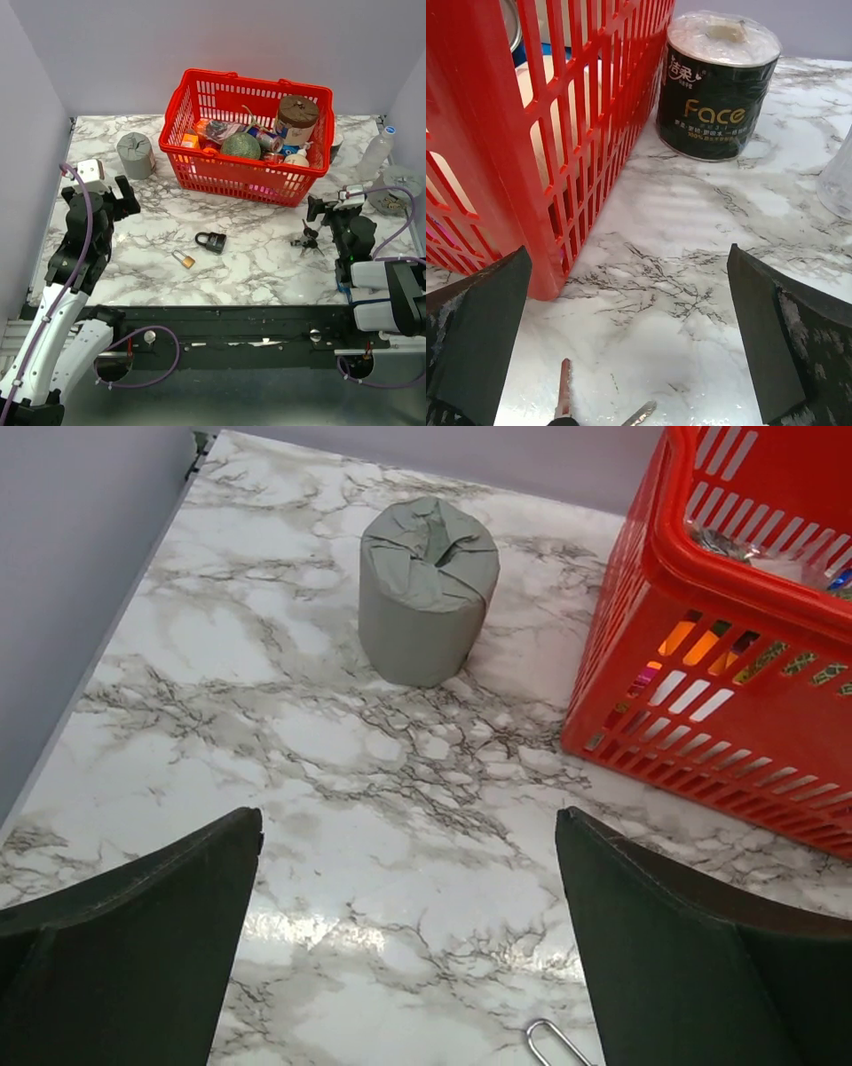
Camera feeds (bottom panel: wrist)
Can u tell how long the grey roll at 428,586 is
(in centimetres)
close to 15.0 cm
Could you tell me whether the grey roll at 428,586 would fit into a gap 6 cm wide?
No.
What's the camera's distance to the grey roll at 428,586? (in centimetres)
The depth is 36.9 cm.
